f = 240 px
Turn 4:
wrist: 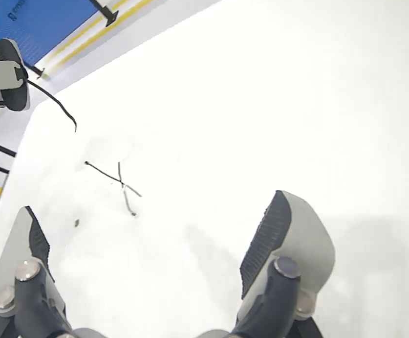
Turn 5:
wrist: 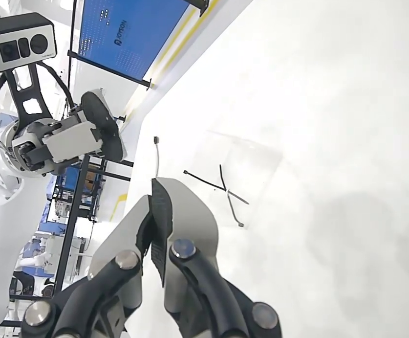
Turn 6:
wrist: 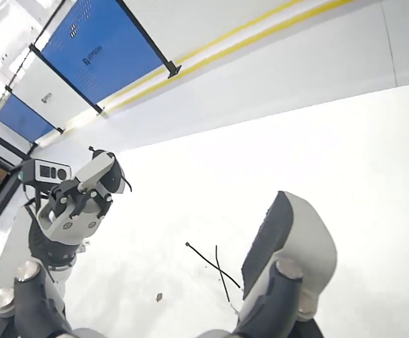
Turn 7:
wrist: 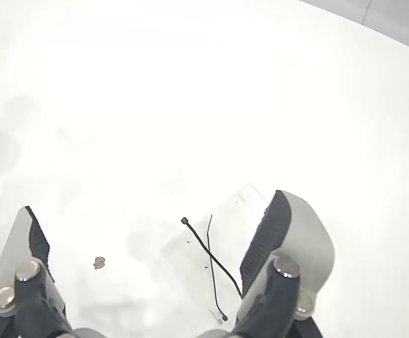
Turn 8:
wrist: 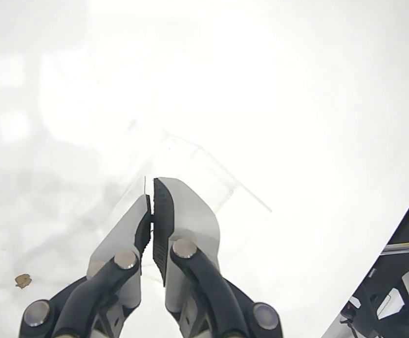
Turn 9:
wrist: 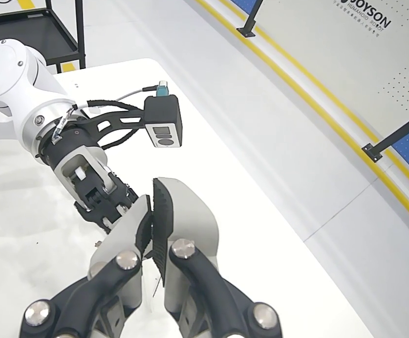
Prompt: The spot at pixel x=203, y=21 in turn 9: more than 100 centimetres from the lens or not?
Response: Yes.

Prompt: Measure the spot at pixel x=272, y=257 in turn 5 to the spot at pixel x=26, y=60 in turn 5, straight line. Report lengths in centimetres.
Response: 29 centimetres.

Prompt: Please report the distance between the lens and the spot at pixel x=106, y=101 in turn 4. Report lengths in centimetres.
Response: 44 centimetres.

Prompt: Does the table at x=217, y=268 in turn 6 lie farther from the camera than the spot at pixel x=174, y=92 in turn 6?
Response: No.

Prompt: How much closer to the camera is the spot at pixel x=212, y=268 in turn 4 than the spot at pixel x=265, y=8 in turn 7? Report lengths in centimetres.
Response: 6 centimetres.

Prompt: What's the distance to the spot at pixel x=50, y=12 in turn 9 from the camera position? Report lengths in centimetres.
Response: 99 centimetres.

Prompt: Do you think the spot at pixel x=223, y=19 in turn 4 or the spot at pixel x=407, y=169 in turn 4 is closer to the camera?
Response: The spot at pixel x=407, y=169 in turn 4.

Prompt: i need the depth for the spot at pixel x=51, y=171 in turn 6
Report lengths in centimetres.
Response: 31 centimetres.

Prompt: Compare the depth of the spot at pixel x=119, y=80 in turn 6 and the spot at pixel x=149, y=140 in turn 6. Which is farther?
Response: The spot at pixel x=119, y=80 in turn 6.

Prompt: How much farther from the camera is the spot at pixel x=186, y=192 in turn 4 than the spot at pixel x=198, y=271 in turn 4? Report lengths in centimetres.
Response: 4 centimetres.

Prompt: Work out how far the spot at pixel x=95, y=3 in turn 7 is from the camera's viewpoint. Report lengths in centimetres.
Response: 28 centimetres.

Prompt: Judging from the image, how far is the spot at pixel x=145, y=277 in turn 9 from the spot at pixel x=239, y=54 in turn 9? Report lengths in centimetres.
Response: 214 centimetres.

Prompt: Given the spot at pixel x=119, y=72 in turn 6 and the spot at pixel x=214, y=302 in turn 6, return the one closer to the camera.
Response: The spot at pixel x=214, y=302 in turn 6.

